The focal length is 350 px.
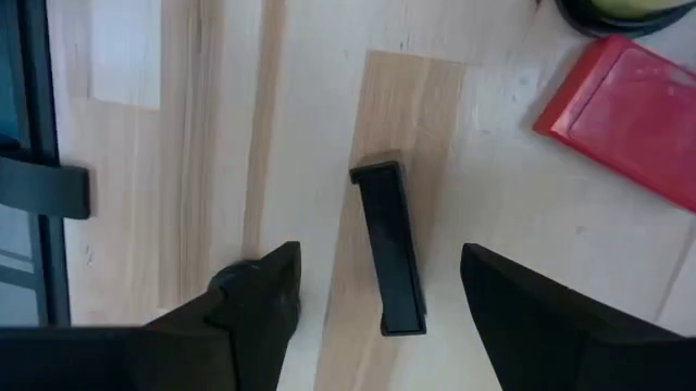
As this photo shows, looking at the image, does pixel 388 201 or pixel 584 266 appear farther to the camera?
pixel 584 266

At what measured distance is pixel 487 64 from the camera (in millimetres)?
127

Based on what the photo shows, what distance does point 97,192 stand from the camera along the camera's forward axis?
6.70 inches

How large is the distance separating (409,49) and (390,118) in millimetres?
26

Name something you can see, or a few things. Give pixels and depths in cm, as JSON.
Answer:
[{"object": "black bar", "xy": [388, 249], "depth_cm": 11.5}]

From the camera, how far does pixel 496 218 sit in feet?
0.46

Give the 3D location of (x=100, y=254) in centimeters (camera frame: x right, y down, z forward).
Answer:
(-12.7, 2.9, 17.9)

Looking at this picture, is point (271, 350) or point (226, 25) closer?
point (271, 350)

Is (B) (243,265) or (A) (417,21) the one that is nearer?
(A) (417,21)

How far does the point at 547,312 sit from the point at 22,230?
0.24 m

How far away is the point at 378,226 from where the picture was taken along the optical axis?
0.11 meters

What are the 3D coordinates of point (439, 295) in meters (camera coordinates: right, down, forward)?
(0.040, 0.043, 0.152)

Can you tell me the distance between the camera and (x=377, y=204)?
0.11 metres

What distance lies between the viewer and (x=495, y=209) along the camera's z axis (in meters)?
0.14

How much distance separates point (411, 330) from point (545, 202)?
2.80 inches

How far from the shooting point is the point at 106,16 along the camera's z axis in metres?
0.15

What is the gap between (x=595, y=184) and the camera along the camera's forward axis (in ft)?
0.43

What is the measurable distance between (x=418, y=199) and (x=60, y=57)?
0.17 metres
